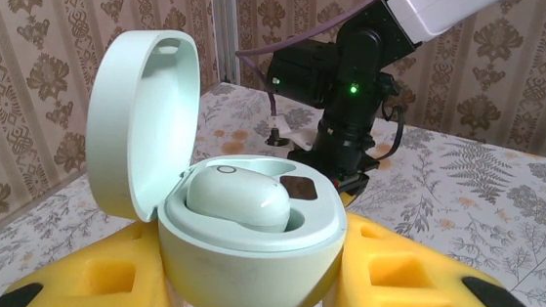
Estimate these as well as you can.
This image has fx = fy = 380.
A gripper sweeps horizontally across the image from the right edge to the left edge. Which does it pass first, the earbud at (x=247, y=197) or the lid?
A. the lid
B. the earbud
B
If the lid tows the earbud at (x=247, y=197) behind it, which way is the pair heading in the image, left or right?
A. right
B. left
B
